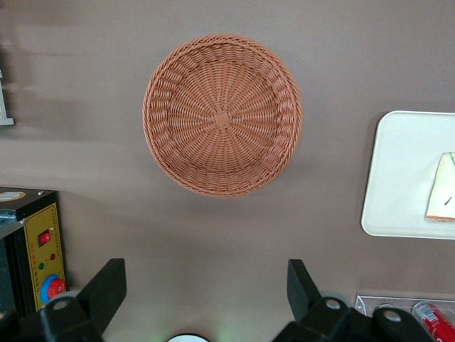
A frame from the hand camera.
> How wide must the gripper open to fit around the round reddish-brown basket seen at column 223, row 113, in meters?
Close to 0.289 m.
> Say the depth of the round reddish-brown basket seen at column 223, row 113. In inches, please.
Around 21.4 in.
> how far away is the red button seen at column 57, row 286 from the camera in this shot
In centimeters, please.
Looks like 59.8 cm.
